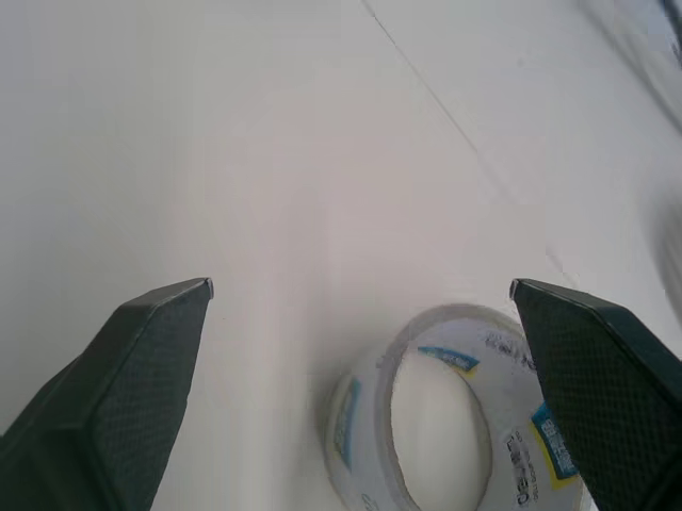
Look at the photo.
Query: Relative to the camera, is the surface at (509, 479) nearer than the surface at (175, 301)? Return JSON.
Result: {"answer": false}
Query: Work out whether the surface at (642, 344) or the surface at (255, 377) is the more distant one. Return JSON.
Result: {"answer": "surface at (255, 377)"}
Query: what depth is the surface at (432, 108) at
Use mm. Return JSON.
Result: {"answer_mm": 271}
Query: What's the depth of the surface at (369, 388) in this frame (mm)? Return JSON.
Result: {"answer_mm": 123}
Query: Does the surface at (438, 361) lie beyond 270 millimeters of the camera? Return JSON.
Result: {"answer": false}
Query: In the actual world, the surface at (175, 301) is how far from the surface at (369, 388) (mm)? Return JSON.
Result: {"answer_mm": 66}
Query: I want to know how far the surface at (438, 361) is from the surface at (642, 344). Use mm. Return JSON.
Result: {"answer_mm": 113}
